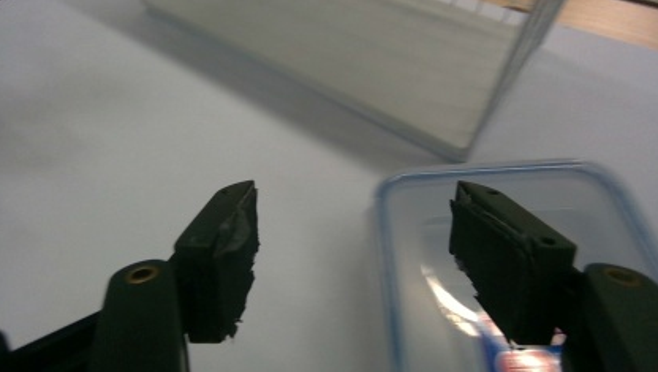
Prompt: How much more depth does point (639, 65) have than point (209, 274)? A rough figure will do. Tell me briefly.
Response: Around 24 centimetres deeper.

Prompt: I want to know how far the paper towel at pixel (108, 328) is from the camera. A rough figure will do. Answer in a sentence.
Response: This photo doesn't show any paper towel.

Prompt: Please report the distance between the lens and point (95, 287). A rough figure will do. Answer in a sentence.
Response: The camera is 23 centimetres from point (95, 287).

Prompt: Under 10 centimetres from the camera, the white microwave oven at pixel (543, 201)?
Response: I'd need a view that shows the white microwave oven, and this one doesn't.

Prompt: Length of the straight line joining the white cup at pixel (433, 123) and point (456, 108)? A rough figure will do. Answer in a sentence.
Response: I can't see the white cup here.

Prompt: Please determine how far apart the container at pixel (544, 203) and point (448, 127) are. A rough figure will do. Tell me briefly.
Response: Approximately 9 centimetres.

